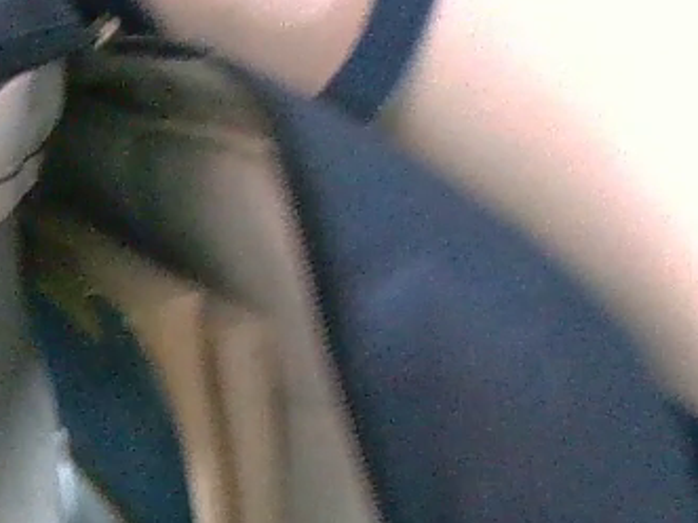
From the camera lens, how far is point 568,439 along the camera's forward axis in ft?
0.54

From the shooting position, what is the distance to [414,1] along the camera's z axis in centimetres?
25.0

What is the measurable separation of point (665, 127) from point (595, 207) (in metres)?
0.03

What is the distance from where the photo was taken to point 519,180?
0.754ft

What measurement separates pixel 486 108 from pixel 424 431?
0.353ft

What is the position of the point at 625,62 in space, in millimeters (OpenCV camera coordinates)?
(64, -46, 203)

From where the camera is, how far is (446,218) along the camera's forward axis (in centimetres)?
18.0

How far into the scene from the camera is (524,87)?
0.746 ft

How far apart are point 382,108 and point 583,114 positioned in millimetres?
74

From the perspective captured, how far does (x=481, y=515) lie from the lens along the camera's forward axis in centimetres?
16.1

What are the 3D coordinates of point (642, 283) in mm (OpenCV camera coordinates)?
(70, 6, 201)

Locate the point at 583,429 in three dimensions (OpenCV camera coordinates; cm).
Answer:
(4.6, 3.3, 16.4)

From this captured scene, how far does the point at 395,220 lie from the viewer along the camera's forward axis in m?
0.18

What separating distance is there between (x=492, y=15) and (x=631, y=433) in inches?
4.88

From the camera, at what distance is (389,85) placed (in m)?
0.26

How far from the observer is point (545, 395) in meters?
0.17

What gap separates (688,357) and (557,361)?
44 millimetres
